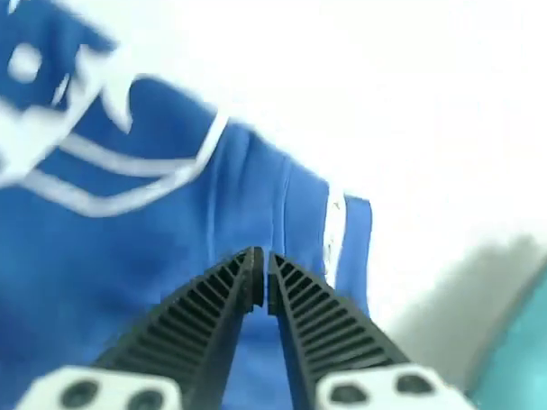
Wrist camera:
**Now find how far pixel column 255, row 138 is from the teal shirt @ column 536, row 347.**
137 millimeters

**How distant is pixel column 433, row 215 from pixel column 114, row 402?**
159 millimeters

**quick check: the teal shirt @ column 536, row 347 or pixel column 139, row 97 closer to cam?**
the teal shirt @ column 536, row 347

